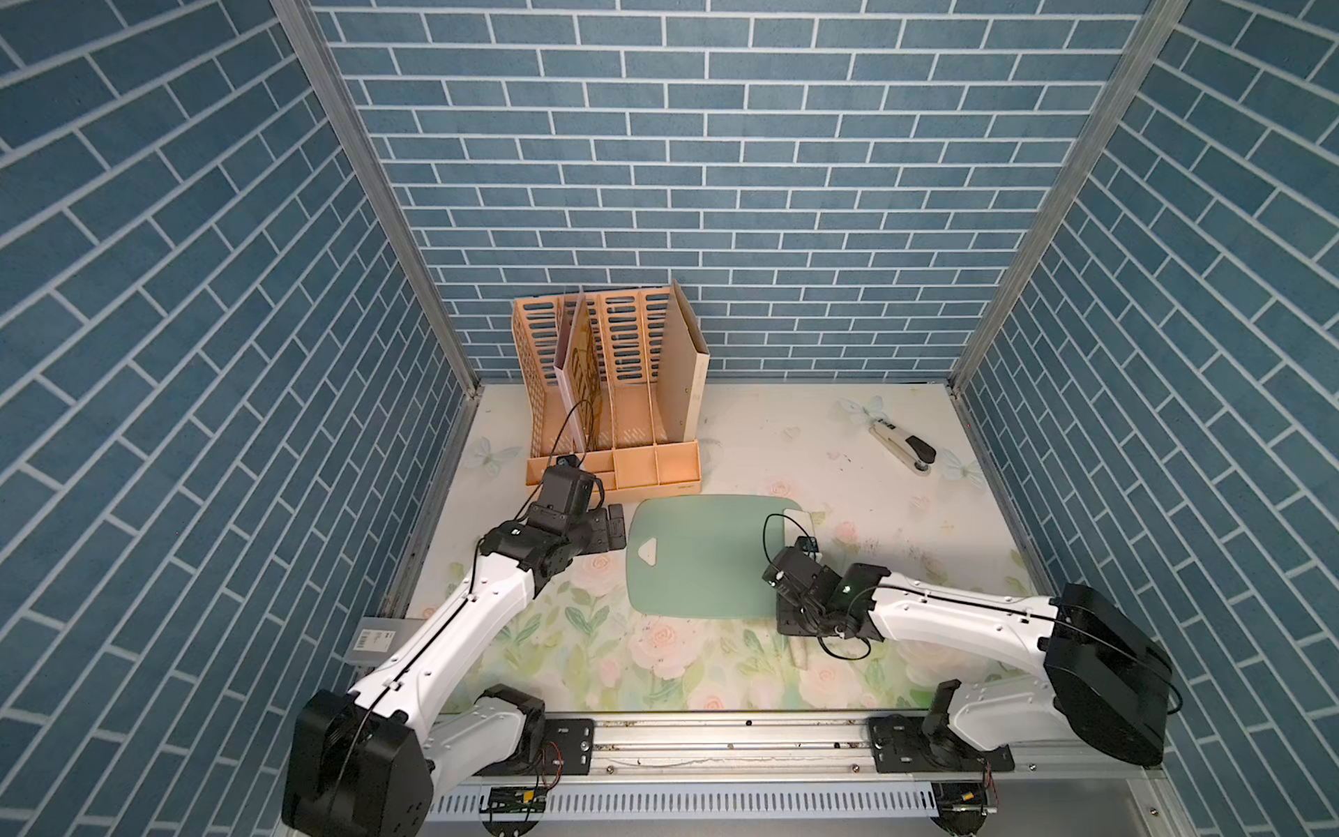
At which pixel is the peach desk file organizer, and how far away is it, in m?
(616, 384), 1.206 m
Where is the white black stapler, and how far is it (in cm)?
(918, 455), 105.2 cm
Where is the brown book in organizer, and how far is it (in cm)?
(577, 356), 90.1 cm
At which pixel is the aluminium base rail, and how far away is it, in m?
(666, 755), 0.744 m
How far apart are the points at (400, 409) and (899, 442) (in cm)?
101.1
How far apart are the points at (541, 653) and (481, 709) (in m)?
0.232
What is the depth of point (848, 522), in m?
0.995
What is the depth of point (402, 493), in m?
0.991
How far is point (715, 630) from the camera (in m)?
0.865
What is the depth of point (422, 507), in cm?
106.6
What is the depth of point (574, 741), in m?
0.752
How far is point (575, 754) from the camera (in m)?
0.741
